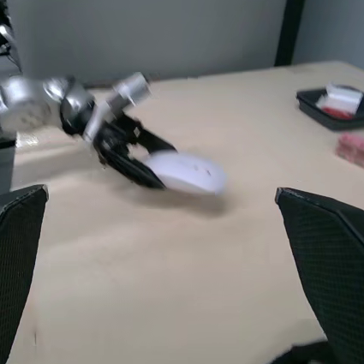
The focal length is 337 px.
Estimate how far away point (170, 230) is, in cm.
36.9
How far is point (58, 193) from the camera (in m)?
0.42
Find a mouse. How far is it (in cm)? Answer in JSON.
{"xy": [188, 173], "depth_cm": 39.3}
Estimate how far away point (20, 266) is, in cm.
7.9
